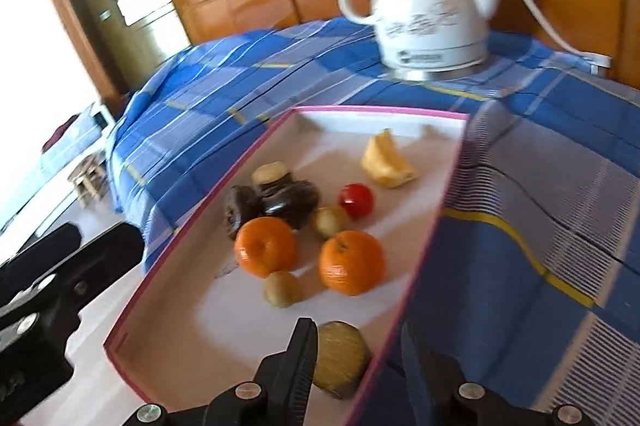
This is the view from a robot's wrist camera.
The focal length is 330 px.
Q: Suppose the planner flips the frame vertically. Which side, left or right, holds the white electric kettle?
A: Right
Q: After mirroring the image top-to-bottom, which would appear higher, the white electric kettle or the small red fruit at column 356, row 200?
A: The small red fruit
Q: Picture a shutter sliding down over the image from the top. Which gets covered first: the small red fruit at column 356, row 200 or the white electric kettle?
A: The white electric kettle
